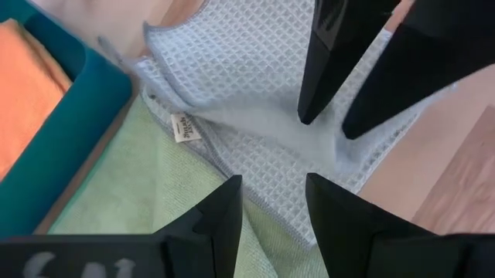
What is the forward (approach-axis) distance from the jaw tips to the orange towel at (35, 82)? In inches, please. Approx. 5.8 in.
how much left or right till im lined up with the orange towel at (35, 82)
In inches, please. It comes to 8.6 in left.
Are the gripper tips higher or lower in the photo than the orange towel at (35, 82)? The gripper tips are lower in the photo.
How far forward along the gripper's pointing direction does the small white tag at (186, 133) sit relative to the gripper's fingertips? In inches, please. I'd say 4.2 in.
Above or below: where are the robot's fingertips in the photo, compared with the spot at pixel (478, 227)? The robot's fingertips appear above the spot at pixel (478, 227) in the photo.
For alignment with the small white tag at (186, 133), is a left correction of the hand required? yep
